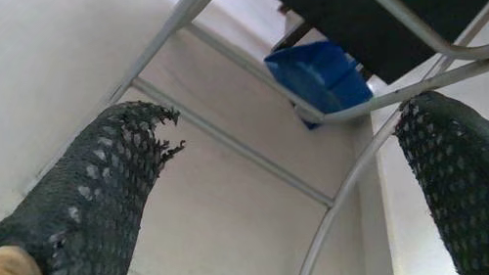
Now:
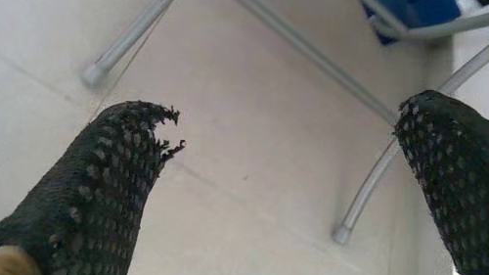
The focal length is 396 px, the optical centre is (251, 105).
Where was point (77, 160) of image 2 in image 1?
on the gripper
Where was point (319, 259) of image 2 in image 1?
out of view
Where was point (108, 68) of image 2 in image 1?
hidden
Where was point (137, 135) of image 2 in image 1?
on the gripper
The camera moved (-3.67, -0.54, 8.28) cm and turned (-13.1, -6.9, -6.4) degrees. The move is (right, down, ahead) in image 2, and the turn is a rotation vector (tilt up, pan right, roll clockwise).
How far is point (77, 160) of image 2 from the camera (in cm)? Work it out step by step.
Same point in image 1: it moves with the camera, so can't triangulate
Depth by eye ≈ 7.0 cm
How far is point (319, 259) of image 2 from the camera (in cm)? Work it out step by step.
Same point in image 1: out of view, so can't triangulate
Depth by eye ≈ 76.9 cm
